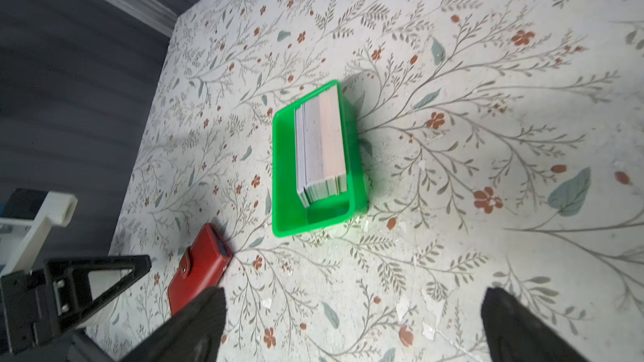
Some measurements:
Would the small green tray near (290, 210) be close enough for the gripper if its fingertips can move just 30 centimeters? Yep.
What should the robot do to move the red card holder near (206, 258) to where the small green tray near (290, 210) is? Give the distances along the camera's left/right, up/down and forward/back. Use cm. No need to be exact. 12 centimeters right, 7 centimeters up and 6 centimeters back.
